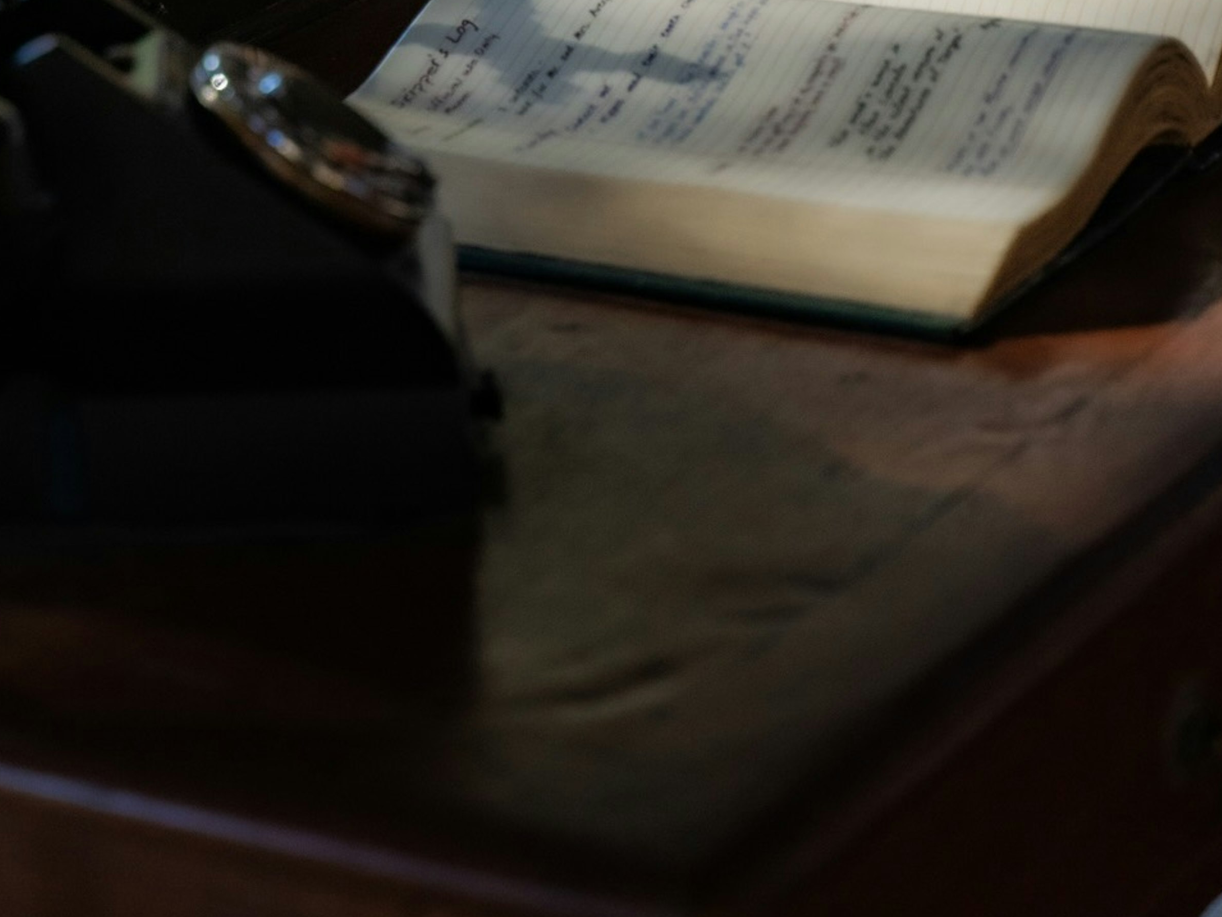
The 3D distance between the handwritten page @ (749,132) and the black telephone @ (122,273) comes to 0.27 m.
Along the camera's viewing axis, the handwritten page @ (749,132) is 1.53 m out.
The distance between the lens and the black telephone is 1.33 m.
The vector from the surface at (460,816) to the surface at (1128,406) has a length of 0.27 m.
Between the surface at (1128,406) and the surface at (460,816), the one closer to the camera is the surface at (460,816).
The surface at (691,129) has a depth from the camera of 1.54 m.
The estimated distance from the surface at (691,129) to the surface at (1167,424) is 0.20 m.
The distance between the lens and the surface at (1167,424) is 1.39 m.
